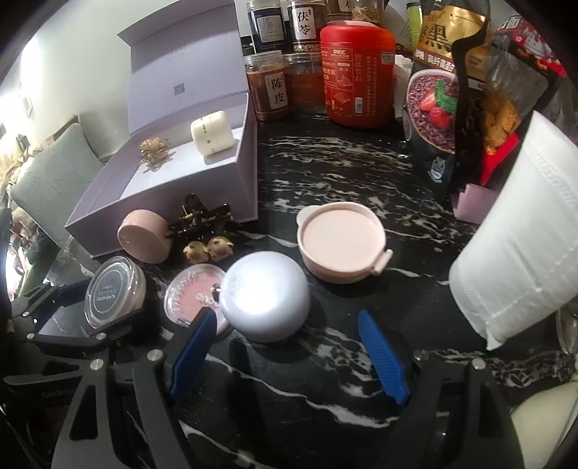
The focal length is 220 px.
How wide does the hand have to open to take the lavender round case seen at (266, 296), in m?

0.050 m

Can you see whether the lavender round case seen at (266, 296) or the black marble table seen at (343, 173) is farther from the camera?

the black marble table

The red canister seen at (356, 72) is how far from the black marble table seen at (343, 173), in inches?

5.6 in

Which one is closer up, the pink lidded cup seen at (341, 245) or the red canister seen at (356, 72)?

the pink lidded cup

